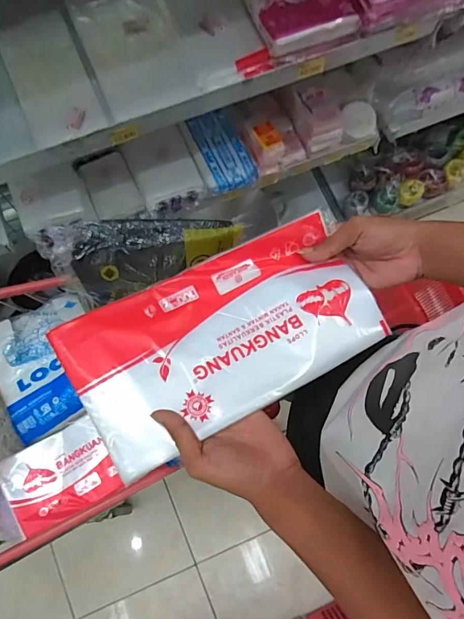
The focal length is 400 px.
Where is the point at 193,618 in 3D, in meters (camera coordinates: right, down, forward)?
(-0.119, 0.945, 1.115)

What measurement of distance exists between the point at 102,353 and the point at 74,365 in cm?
2.7

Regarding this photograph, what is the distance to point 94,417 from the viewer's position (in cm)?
35.4

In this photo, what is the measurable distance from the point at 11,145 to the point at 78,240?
0.297 meters

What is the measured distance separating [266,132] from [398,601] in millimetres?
939

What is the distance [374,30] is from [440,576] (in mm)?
826

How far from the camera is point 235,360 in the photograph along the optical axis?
0.381 m

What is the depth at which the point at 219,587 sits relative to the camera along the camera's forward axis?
115.0 cm

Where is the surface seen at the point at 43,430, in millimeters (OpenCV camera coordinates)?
(-285, 186, 590)

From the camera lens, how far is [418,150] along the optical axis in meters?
1.451

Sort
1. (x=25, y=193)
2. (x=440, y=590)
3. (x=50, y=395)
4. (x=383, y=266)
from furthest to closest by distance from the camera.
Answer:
1. (x=25, y=193)
2. (x=50, y=395)
3. (x=383, y=266)
4. (x=440, y=590)

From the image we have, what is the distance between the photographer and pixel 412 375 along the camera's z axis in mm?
322

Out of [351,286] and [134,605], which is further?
[134,605]

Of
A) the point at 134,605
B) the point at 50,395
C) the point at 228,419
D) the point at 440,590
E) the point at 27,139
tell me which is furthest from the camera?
the point at 134,605

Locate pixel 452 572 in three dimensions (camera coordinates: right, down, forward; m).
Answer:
(0.132, 0.157, 0.219)

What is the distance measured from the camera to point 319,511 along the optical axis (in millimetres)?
308

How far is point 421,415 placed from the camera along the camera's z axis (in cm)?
29.5

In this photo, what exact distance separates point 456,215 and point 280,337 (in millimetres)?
1486

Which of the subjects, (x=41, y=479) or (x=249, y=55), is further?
(x=249, y=55)

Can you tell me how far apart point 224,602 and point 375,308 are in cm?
116.2

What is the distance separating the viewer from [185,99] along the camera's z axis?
72.7cm

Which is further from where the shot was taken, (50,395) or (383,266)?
(50,395)

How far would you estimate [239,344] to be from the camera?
0.390 metres
